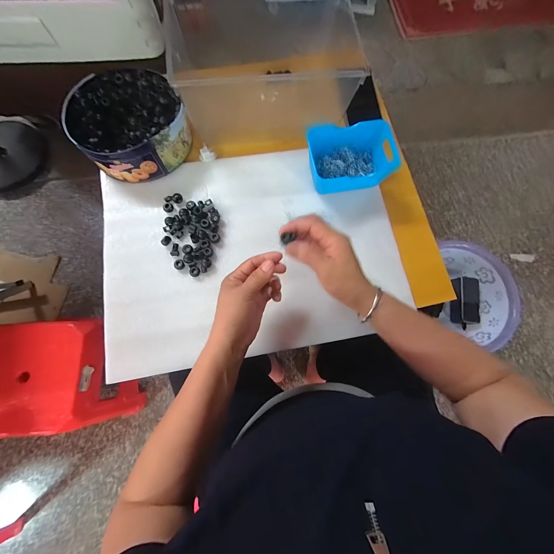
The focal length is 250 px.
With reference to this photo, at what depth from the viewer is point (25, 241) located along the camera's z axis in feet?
3.268

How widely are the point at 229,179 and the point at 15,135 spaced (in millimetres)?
1107

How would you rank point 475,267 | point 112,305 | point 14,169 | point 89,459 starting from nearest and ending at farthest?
point 112,305 → point 475,267 → point 89,459 → point 14,169

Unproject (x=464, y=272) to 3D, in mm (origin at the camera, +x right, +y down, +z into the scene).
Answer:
(568, -15, 764)

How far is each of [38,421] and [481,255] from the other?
1.189m

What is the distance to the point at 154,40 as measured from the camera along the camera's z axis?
0.727 metres

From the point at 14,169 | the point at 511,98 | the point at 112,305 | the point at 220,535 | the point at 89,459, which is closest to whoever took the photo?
the point at 220,535

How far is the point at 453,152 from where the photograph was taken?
1115 mm

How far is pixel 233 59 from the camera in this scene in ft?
3.403

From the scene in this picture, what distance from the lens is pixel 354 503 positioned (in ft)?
0.609

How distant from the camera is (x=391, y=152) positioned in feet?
1.460

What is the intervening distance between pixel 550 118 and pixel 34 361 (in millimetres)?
2153

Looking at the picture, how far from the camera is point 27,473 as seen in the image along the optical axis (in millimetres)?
799

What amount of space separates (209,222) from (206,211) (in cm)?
2.3

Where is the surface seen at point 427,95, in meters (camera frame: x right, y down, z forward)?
(0.712, -0.854, 1.187)

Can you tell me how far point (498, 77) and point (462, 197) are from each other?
70.3cm

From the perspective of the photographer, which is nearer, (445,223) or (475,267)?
(475,267)

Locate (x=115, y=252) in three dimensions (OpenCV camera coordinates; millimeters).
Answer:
(-274, -41, 427)

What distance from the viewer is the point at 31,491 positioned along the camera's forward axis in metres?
0.801

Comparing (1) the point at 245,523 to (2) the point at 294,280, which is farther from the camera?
(2) the point at 294,280

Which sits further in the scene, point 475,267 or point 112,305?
point 475,267

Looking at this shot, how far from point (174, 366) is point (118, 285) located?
16.1 centimetres

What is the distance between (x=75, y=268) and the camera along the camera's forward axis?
982mm
